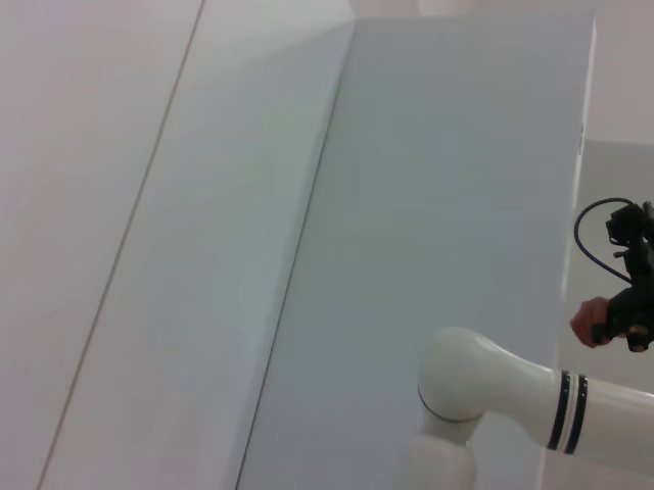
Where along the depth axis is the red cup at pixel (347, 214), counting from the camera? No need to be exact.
not in the image
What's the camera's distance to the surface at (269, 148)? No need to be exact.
around 85 centimeters
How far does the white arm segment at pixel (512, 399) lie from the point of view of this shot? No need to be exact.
around 56 centimeters
